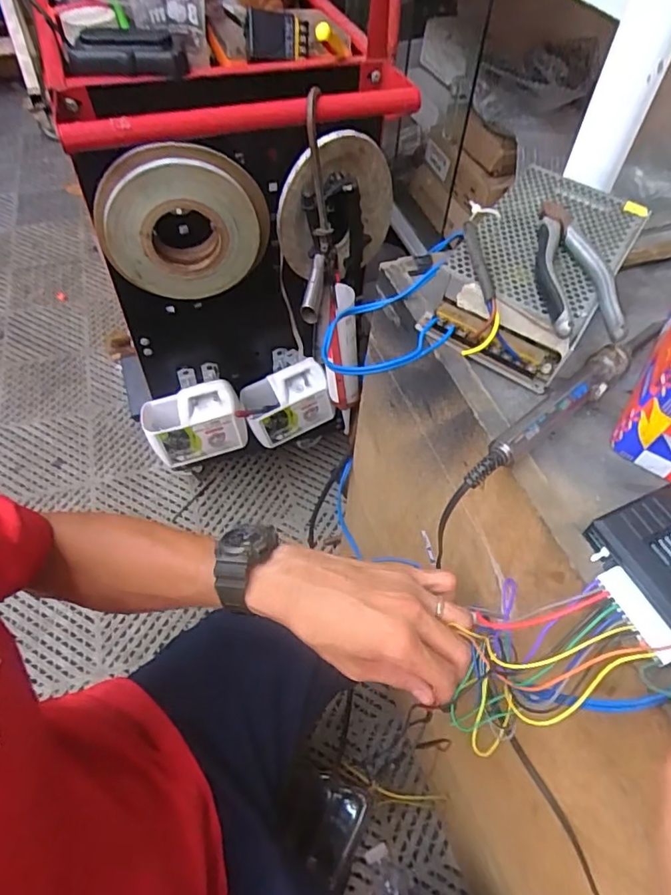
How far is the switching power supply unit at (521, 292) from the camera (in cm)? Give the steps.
Edges: (577, 182), (477, 361)
Actual span ≈ 16.6 cm
Span in pixels = √((577 - 477)² + (361 - 182)²) = 205 px
Focal length ≈ 530 px
Depth = focal length · actual span / span in pixels = 530 · 16.6 / 205 = 42.9 cm
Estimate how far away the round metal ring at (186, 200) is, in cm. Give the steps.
Edges: (92, 221), (269, 221)
Actual span ≈ 20.0 cm
Span in pixels = 269 - 92 = 177 px
Depth = focal length · actual span / span in pixels = 530 · 20.0 / 177 = 59.9 cm
